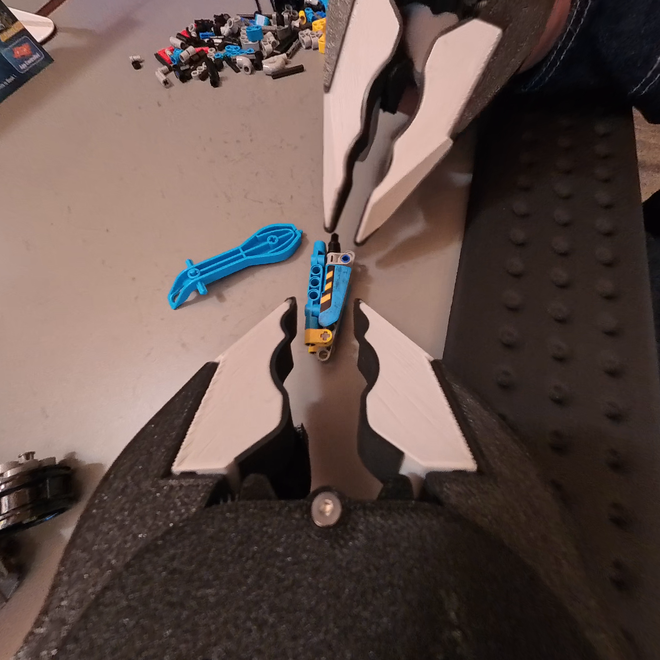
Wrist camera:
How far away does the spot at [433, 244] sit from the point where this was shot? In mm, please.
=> Close to 188 millimeters.
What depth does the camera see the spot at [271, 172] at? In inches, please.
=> Its depth is about 8.6 inches.
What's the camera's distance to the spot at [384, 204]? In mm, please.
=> 146 millimeters, roughly.
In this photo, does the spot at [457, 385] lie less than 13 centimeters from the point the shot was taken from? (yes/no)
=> yes
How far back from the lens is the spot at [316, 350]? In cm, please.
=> 15.6 centimeters from the camera.
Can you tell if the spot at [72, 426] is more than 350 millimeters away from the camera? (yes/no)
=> no
